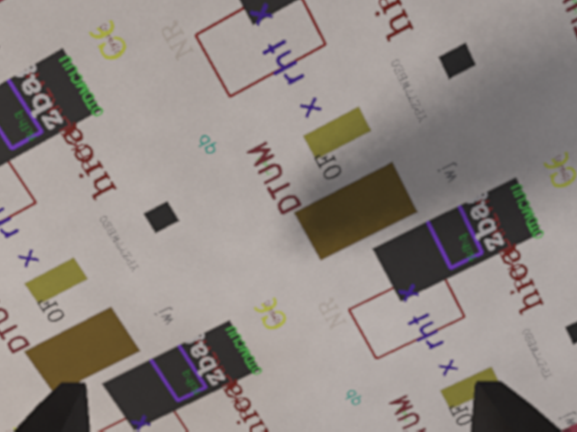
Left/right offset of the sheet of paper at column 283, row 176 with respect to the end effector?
right 0.004 meters
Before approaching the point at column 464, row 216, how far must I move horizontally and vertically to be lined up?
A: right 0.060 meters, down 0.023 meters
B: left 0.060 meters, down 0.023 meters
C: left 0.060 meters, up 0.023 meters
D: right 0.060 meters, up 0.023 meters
D
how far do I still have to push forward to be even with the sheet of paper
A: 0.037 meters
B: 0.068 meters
B
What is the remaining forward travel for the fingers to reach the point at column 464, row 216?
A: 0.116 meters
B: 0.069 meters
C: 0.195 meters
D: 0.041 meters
B
